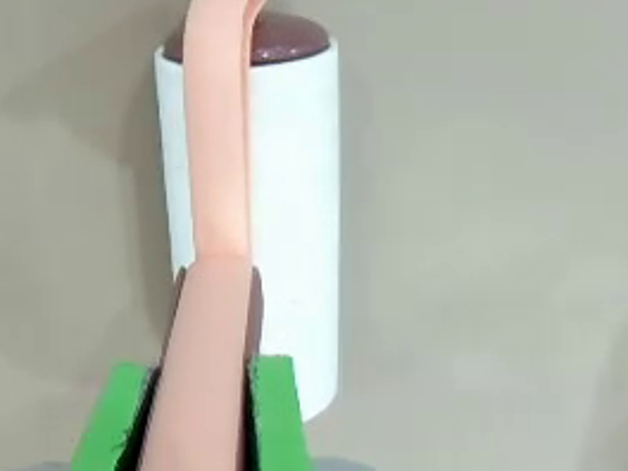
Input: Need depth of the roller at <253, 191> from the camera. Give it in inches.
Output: 7.1 inches
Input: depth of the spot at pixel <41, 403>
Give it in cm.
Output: 24.2 centimetres
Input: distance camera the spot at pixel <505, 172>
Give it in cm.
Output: 29.8 centimetres
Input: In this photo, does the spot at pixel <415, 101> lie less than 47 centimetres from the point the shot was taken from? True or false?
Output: True
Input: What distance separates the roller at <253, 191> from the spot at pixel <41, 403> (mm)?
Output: 108 millimetres
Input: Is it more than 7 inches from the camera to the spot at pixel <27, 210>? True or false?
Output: True
